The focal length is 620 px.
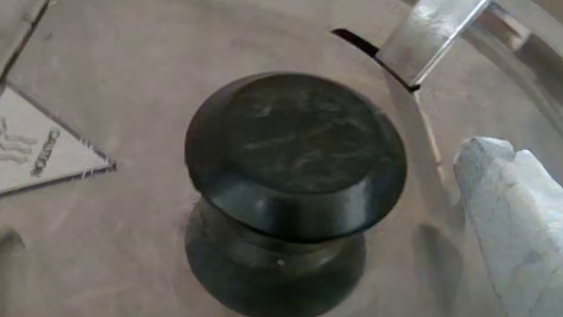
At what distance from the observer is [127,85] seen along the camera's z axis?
0.171 meters

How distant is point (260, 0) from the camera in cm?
20.1

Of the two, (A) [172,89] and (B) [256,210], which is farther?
(A) [172,89]

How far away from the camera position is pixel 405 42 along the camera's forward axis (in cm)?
18.3

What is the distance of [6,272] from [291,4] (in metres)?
0.122

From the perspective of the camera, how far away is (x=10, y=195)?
5.60 inches

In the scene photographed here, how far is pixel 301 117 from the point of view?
0.134 metres

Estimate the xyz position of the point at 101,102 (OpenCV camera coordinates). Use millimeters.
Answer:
(-50, -15, 166)

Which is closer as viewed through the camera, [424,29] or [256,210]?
[256,210]

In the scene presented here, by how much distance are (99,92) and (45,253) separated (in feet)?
0.175

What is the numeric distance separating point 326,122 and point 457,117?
59mm

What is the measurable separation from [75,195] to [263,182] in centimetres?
5.1

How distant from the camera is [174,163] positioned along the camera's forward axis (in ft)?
0.508

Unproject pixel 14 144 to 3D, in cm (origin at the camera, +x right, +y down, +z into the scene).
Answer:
(-7.0, -0.4, 15.2)

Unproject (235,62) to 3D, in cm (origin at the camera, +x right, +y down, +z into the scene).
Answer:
(-1.4, -2.8, 18.3)

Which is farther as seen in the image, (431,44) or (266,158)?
(431,44)

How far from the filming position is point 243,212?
123 millimetres

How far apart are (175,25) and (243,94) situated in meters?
0.063

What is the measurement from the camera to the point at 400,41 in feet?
0.603

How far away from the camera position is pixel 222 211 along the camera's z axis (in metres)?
0.126

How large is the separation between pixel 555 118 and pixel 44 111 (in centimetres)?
13.7
